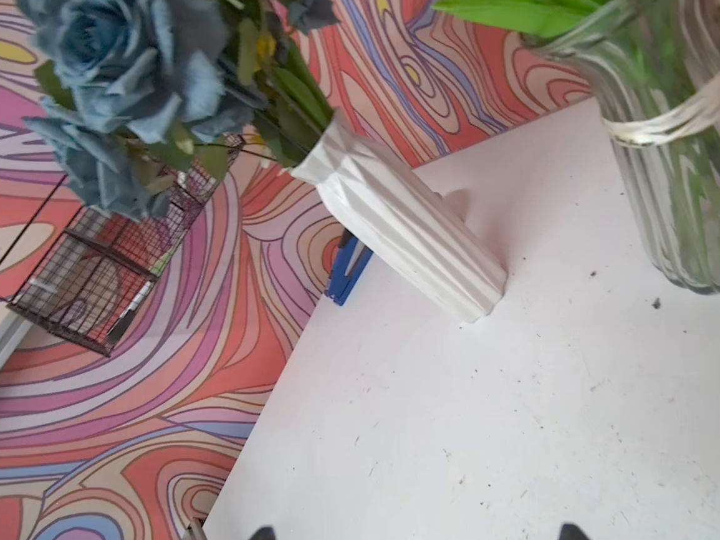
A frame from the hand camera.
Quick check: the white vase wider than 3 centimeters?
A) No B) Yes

B

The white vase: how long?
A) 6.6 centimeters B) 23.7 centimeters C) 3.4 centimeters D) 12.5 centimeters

B

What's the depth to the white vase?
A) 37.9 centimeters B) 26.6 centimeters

A

